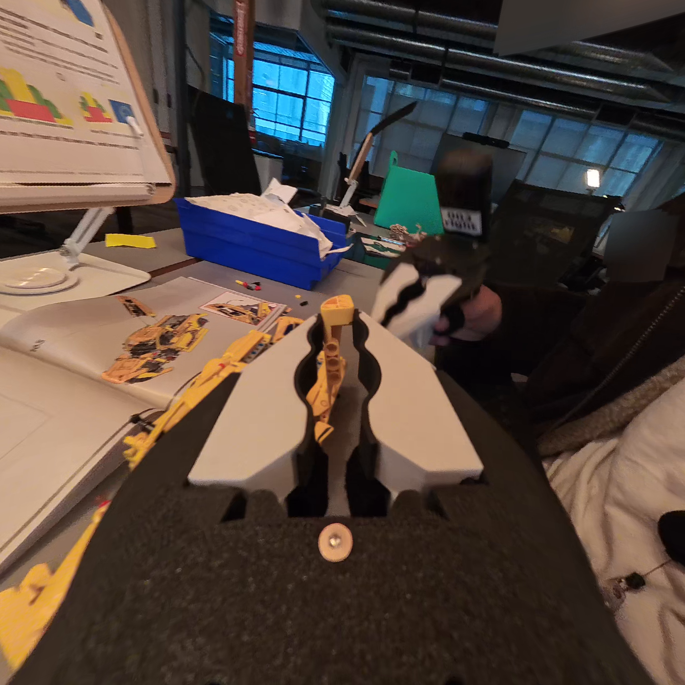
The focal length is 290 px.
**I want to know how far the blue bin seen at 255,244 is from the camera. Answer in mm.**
~528 millimetres

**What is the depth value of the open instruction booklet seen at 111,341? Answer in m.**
~0.299 metres

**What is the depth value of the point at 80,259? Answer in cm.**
~45.8 centimetres

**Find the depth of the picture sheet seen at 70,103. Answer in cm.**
~31.4 centimetres

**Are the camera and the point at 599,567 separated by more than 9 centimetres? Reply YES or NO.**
YES

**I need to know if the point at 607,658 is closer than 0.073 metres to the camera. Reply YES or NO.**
YES

